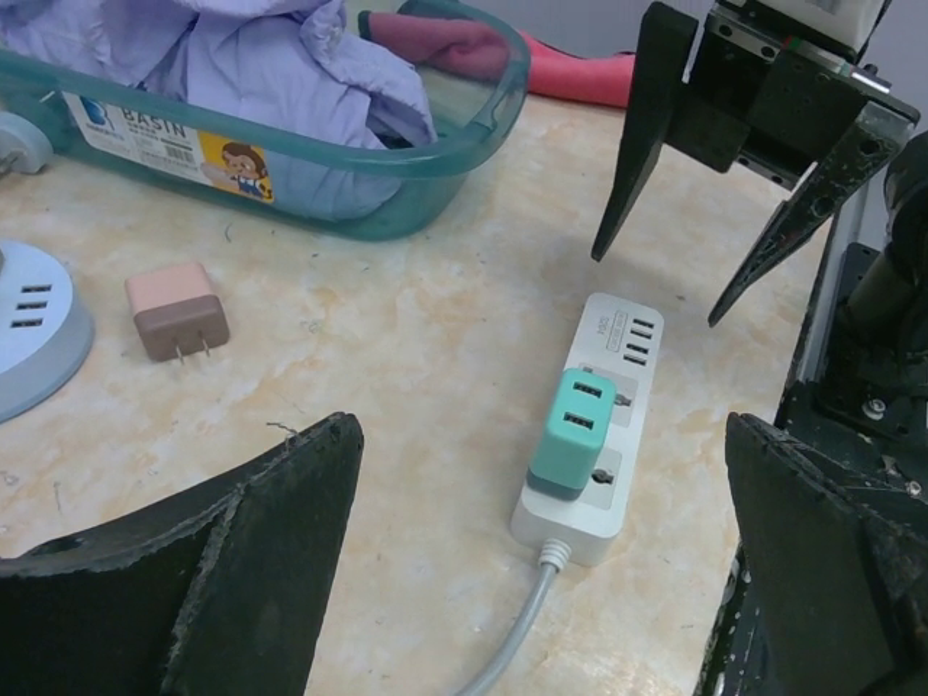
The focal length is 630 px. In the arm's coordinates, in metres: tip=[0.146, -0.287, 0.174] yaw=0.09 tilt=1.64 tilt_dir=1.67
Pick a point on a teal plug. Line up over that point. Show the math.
Teal plug: at (579, 416)
Spot straight below the gripper: (484, 657)
Offset right in the picture: about 0.029 m
Offset up in the picture: about 0.073 m
Picture right, in the arm's axes = (cos(yaw), sin(yaw)) = (cos(0.09), sin(0.09)) = (0.996, 0.090)
Picture up, in the arm's axes = (-sin(yaw), cos(yaw)) = (-0.090, 0.996)
Move = offset right * picture right + offset up * picture up = 0.029 * (0.996, 0.090) + 0.073 * (-0.090, 0.996) = (0.022, 0.075) m
Target = tip + move = (0.146, -0.287) + (0.022, 0.075) = (0.168, -0.212) m
Distance to move = sqrt(0.022^2 + 0.075^2) = 0.078 m
Lined up to begin with (within 0.02 m)? 0.078 >= 0.02, so no
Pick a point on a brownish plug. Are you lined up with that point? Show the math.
Brownish plug: at (174, 300)
Spot straight below the gripper: (484, 657)
Offset right in the picture: about -0.176 m
Offset up in the picture: about 0.154 m
Picture right, in the arm's axes = (cos(yaw), sin(yaw)) = (cos(0.09), sin(0.09)) = (0.996, 0.090)
Picture up, in the arm's axes = (-sin(yaw), cos(yaw)) = (-0.090, 0.996)
Move = offset right * picture right + offset up * picture up = -0.176 * (0.996, 0.090) + 0.154 * (-0.090, 0.996) = (-0.189, 0.138) m
Target = tip + move = (0.146, -0.287) + (-0.189, 0.138) = (-0.043, -0.149) m
Distance to move = sqrt((-0.189)^2 + 0.138^2) = 0.234 m
Lined up (within 0.02 m)? 0.234 >= 0.02, so no
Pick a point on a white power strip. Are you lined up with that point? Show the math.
White power strip: at (618, 337)
Spot straight below the gripper: (484, 657)
Offset right in the picture: about 0.064 m
Offset up in the picture: about 0.167 m
Picture right, in the arm's axes = (cos(yaw), sin(yaw)) = (cos(0.09), sin(0.09)) = (0.996, 0.090)
Picture up, in the arm's axes = (-sin(yaw), cos(yaw)) = (-0.090, 0.996)
Move = offset right * picture right + offset up * picture up = 0.064 * (0.996, 0.090) + 0.167 * (-0.090, 0.996) = (0.049, 0.172) m
Target = tip + move = (0.146, -0.287) + (0.049, 0.172) = (0.195, -0.115) m
Distance to move = sqrt(0.049^2 + 0.172^2) = 0.179 m
Lined up (within 0.02 m)? 0.179 >= 0.02, so no
